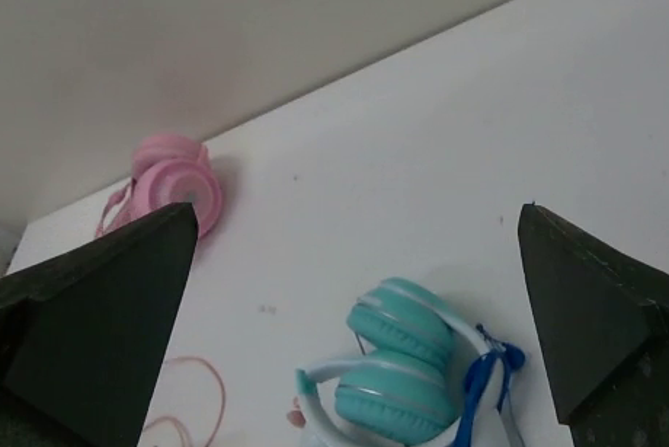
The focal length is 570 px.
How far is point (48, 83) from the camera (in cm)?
75.3
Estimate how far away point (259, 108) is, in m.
0.812
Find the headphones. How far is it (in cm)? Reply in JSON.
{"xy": [390, 392], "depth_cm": 39.5}
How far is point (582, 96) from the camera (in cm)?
55.7
